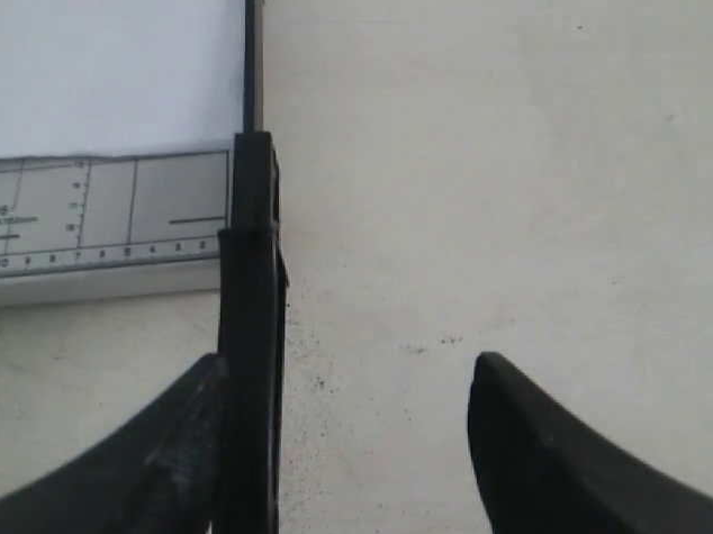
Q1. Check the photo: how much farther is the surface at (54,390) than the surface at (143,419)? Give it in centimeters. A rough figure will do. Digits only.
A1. 16

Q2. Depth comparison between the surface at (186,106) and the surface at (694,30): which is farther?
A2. surface at (694,30)

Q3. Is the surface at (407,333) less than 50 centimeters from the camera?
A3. Yes

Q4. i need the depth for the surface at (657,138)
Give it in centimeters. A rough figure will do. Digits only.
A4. 28

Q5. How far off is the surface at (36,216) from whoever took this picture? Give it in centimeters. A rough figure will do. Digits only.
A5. 24

